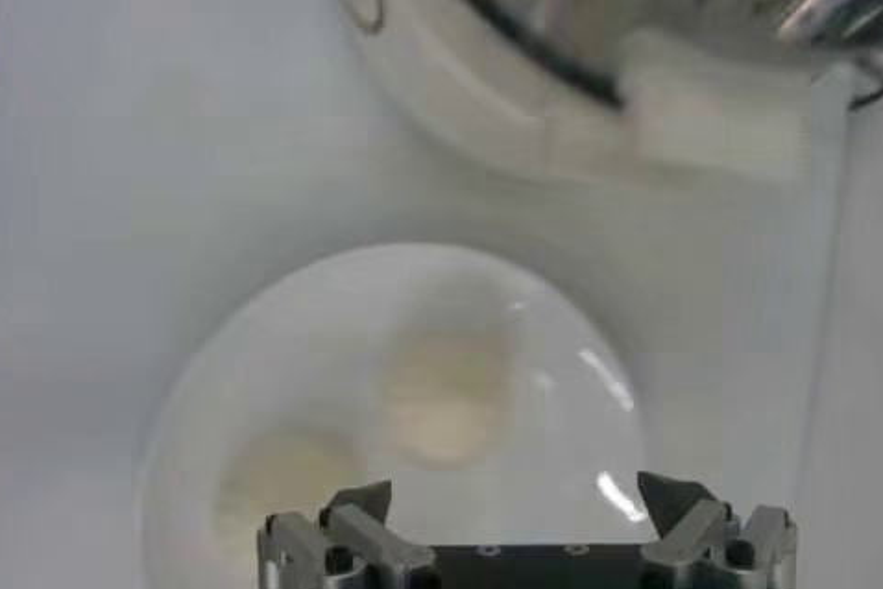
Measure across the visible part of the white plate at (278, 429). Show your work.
Actual size ~ 30.7 cm
Opposite edges: (141, 527), (610, 353)
Size in pixels = sqrt((610 - 141)**2 + (527 - 353)**2) = 500 px
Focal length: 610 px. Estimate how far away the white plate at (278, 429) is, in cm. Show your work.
Distance from the camera = focal length * actual size / size in pixels = 610 * 30.7 / 500 = 37.5 cm
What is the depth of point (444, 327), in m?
0.394
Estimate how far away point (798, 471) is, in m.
0.521
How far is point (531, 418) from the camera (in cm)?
42.1
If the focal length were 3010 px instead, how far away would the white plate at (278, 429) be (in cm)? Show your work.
Distance from the camera = focal length * actual size / size in pixels = 3010 * 30.7 / 500 = 184.8 cm
